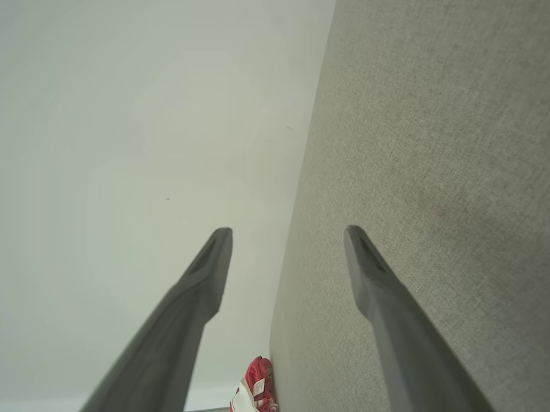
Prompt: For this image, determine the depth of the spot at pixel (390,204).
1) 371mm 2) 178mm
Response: 2)

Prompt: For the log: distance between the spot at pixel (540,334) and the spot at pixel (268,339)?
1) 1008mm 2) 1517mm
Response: 1)

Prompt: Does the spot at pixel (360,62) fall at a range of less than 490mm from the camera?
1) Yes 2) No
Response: 1)

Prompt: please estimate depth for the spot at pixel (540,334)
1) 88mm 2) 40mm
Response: 1)

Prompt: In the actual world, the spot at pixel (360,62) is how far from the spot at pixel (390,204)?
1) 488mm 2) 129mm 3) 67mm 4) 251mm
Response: 2)

